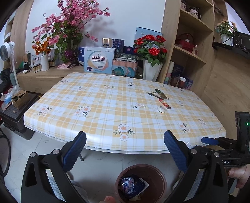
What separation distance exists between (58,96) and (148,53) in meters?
0.674

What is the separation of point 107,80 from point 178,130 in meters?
0.528

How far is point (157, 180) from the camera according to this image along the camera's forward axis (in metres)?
0.401

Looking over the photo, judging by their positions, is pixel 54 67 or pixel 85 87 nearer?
pixel 85 87

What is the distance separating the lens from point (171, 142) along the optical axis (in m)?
0.087

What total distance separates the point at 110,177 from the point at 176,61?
52.64 inches

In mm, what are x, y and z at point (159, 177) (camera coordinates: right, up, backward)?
(193, -403, -385)

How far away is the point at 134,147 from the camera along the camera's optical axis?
11.24 inches

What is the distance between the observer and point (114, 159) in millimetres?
677

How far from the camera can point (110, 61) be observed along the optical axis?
0.774 metres

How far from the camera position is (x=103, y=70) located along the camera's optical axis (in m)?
0.822

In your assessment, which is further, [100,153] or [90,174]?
[100,153]

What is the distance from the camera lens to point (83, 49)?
85.0cm

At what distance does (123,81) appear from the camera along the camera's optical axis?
66.0 cm

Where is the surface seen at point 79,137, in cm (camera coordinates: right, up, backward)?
(-4.7, -3.5, -8.8)

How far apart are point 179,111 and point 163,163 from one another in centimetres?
52.5

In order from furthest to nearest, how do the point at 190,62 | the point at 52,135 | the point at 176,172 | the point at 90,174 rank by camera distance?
the point at 190,62 > the point at 176,172 > the point at 90,174 > the point at 52,135
